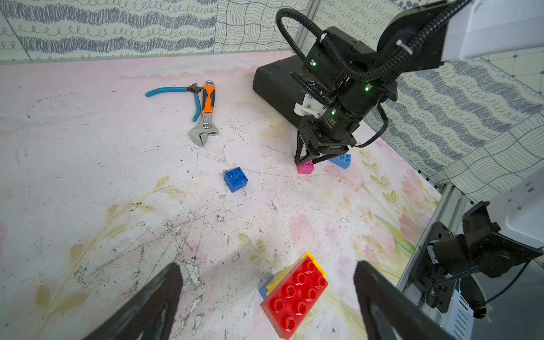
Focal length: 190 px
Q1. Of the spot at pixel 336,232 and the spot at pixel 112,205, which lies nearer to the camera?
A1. spot at pixel 112,205

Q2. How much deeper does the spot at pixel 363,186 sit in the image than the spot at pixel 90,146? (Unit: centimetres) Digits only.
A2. 15.4

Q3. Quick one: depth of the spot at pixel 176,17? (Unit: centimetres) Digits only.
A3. 49.0

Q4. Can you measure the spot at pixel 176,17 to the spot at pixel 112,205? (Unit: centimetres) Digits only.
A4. 46.2

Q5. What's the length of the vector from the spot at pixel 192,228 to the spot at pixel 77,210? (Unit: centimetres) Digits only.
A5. 15.3

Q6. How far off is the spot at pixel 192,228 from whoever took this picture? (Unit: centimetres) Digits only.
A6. 29.5

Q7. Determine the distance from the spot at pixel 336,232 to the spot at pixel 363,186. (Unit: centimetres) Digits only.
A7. 15.8

